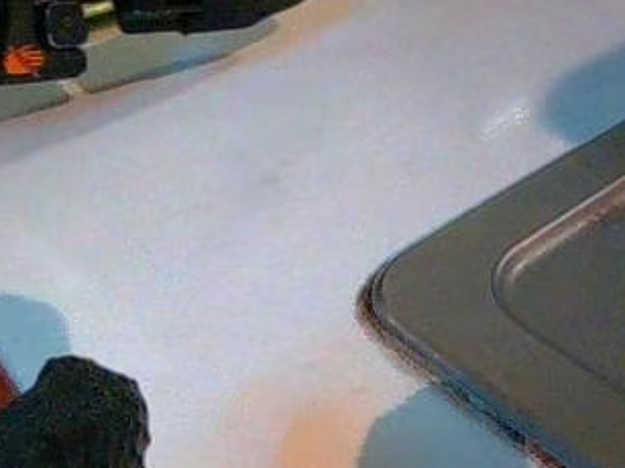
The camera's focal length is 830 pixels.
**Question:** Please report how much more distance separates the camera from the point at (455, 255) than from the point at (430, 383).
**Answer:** 2.5 centimeters

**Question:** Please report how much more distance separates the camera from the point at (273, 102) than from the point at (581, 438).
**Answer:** 12.0 centimeters

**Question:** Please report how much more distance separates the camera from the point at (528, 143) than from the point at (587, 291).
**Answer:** 5.0 centimeters

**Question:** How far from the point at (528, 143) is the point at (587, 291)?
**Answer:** 6.2 centimeters

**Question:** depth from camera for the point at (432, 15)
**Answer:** 29.4 centimeters

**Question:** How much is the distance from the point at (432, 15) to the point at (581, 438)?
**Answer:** 19.0 centimeters

